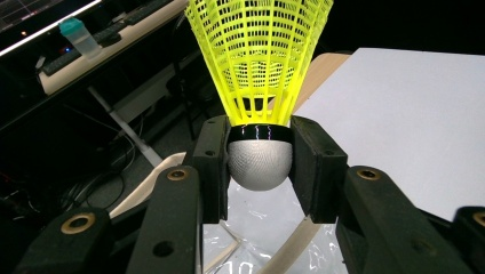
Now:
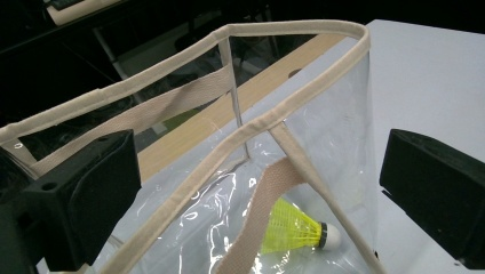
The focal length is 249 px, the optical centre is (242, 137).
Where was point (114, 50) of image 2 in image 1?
[110, 100]
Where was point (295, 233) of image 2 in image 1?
out of view
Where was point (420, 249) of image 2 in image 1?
out of view
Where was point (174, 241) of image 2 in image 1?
out of view
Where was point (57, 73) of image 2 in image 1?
[57, 133]
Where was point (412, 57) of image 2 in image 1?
[405, 92]
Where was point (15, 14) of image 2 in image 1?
[9, 86]
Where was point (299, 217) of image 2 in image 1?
out of view
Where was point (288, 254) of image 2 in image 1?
out of view
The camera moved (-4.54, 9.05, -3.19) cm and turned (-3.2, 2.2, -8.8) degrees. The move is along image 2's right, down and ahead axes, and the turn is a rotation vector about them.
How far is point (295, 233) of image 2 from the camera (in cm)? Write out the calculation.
Same point in image 1: out of view, so can't triangulate
Estimated depth ≈ 25.1 cm
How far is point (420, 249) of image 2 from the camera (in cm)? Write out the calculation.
Same point in image 1: out of view, so can't triangulate
Estimated depth ≈ 24.4 cm
